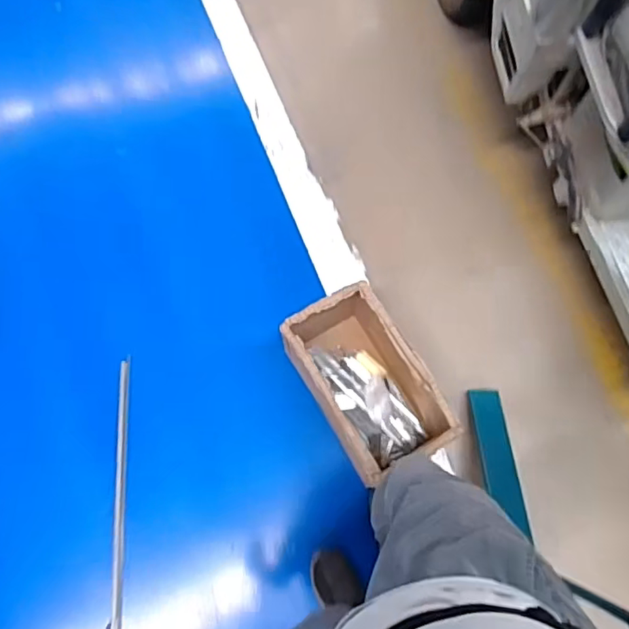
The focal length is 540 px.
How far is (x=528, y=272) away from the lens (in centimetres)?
158.1

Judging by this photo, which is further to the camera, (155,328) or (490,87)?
(155,328)

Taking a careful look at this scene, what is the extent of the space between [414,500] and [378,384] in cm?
66.0

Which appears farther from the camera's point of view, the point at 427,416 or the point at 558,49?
the point at 427,416

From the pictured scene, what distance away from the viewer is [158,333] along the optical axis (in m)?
2.140

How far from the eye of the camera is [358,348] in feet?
4.952

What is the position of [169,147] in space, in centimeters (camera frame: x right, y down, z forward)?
(-53.1, -61.3, 198.7)

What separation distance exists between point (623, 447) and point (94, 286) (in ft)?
5.955

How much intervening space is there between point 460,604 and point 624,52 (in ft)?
3.357

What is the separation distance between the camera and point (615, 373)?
1.504 metres

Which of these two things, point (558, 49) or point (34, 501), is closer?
point (558, 49)

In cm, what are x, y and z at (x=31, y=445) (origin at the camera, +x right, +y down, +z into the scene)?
(-102.8, 47.7, 197.3)

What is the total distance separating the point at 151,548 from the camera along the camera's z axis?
198.4cm

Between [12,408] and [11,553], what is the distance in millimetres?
519

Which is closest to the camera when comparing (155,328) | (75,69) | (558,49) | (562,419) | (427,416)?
(558,49)

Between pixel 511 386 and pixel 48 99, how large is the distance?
70.78 inches

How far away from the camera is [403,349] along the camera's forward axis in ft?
4.262

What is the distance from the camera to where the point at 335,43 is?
170.4 centimetres

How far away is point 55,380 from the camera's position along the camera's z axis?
1.967 m

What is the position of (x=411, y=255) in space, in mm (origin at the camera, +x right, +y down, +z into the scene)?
(293, -177, 1632)

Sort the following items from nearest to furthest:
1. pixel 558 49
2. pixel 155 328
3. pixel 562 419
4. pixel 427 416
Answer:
pixel 558 49, pixel 427 416, pixel 562 419, pixel 155 328

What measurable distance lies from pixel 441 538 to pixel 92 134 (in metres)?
1.794

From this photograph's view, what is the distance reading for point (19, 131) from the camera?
1826 mm
